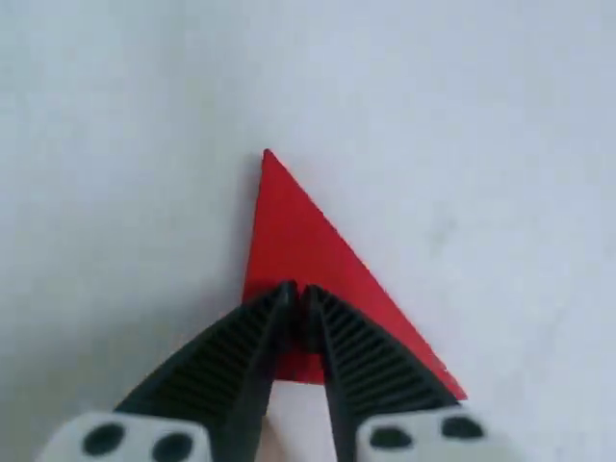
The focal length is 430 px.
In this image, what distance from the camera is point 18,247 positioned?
0.121m

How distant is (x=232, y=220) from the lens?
133mm

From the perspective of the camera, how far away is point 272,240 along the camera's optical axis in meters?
0.132

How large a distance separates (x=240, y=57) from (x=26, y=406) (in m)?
0.118

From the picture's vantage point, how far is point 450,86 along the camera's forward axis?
15.1 centimetres

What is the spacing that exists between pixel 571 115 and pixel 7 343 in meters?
0.189

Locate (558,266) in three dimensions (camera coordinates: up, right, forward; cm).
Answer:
(-1.2, 8.1, 14.7)

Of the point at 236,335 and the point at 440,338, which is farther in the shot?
the point at 440,338

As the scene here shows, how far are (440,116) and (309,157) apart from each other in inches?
1.89

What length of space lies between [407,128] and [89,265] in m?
0.108

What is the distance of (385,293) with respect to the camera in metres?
0.136

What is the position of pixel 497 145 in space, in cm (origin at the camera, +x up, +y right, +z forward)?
(2.9, 6.1, 15.0)

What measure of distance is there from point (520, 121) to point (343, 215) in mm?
71

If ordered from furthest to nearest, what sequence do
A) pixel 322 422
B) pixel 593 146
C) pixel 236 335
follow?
1. pixel 593 146
2. pixel 322 422
3. pixel 236 335

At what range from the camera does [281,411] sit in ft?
0.401

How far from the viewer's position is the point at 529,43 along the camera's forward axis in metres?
0.156

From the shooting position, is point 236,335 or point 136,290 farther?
point 136,290

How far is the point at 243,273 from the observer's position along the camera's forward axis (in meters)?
0.129

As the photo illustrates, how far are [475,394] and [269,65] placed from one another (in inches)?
4.85

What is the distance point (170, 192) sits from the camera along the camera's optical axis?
0.132 m

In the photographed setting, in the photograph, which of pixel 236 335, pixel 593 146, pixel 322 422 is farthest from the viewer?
pixel 593 146

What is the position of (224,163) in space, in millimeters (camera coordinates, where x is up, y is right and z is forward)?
(21, -29, 136)
